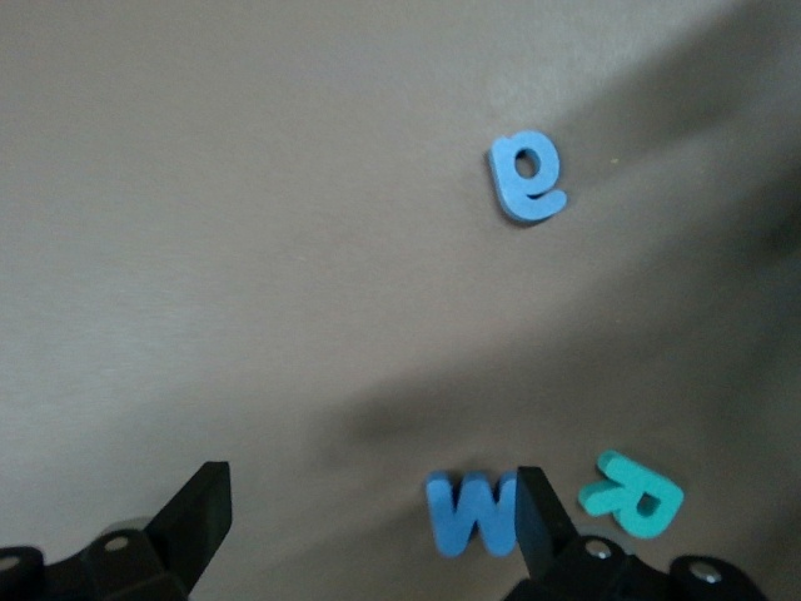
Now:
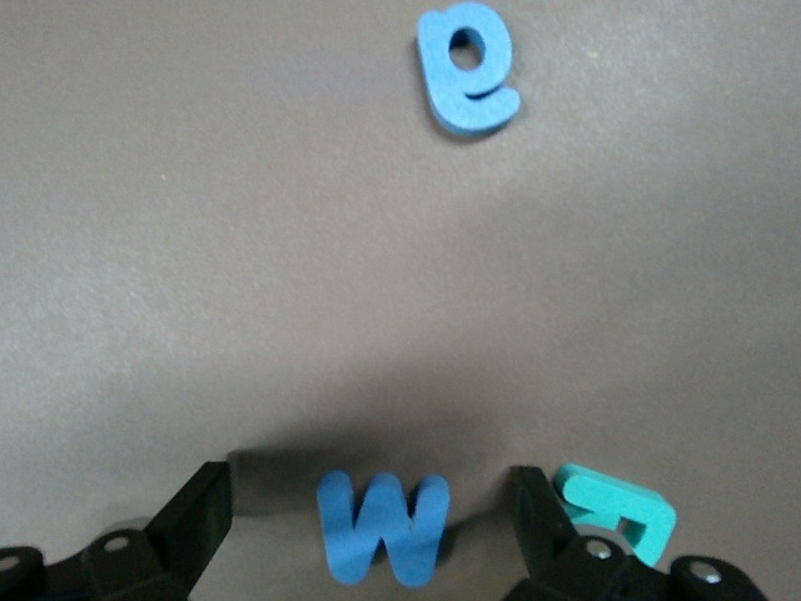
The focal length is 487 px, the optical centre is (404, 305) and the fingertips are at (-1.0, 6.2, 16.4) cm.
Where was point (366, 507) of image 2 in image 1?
[462, 498]
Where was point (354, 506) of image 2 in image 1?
[453, 497]
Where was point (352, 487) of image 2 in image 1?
[451, 483]
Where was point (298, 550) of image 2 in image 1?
[412, 532]
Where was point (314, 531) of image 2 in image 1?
[424, 518]
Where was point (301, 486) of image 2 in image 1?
[410, 483]
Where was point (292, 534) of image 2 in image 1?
[405, 520]
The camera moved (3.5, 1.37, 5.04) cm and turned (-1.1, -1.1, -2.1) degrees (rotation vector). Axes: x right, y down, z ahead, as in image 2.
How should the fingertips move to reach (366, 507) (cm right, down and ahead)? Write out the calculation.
Same point in image 1: (462, 498)
Lens distortion: small
With the camera's turn undone = (462, 498) rotated by (1.1, 1.1, 2.1) degrees = (464, 490)
Disparity in x = 464 - 366 = 98 px
Pixels from centre = 464 - 404 = 60 px
Depth = (focal length · move right - pixels from centre · move ahead) / disparity = (487 · 3.5 - 60 · 5.04) / 98 = (1704.5 - 302.4) / 98 = 1402.1 / 98 = 14.3 cm
Right of the camera = (x - centre x) · depth / focal length = (366 - 404) · 14.3 / 487 = -1.1 cm
Down from the camera = (y - centre y) · depth / focal length = (507 - 305) · 14.3 / 487 = 5.9 cm
Offset = (right, down, depth) - fingertips = (-1.1, 5.9, 14.3) - (-1.0, 6.2, 16.4) = (-0.1, -0.3, -2.1) cm
Between the fingers? yes
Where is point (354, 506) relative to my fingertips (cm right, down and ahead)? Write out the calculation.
Same point in image 1: (453, 497)
Lens distortion: small
With the camera's turn undone = (453, 497) rotated by (1.1, 1.1, 2.1) degrees = (455, 488)
Disparity in x = 455 - 354 = 101 px
Pixels from centre = 455 - 404 = 51 px
Depth = (focal length · move right - pixels from centre · move ahead) / disparity = (487 · 3.5 - 51 · 5.04) / 101 = (1704.5 - 257.04) / 101 = 1447.46 / 101 = 14.3 cm
Right of the camera = (x - centre x) · depth / focal length = (354 - 404) · 14.3 / 487 = -1.5 cm
Down from the camera = (y - centre y) · depth / focal length = (506 - 305) · 14.3 / 487 = 5.9 cm
Offset = (right, down, depth) - fingertips = (-1.5, 5.9, 14.3) - (-1.0, 6.2, 16.4) = (-0.5, -0.3, -2.1) cm
Between the fingers? yes
